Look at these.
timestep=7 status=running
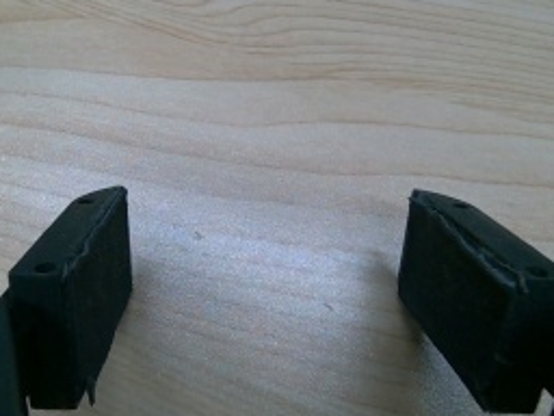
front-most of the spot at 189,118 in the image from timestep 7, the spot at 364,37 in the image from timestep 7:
The spot at 189,118 in the image from timestep 7
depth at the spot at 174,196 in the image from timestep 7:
11.5 centimeters
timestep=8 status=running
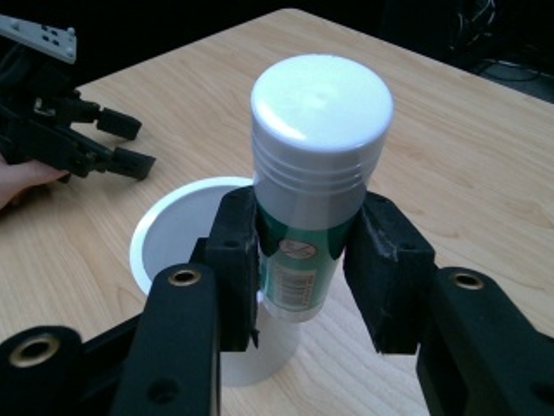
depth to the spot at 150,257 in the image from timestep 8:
19.1 centimeters
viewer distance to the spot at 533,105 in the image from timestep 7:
14.1 centimeters
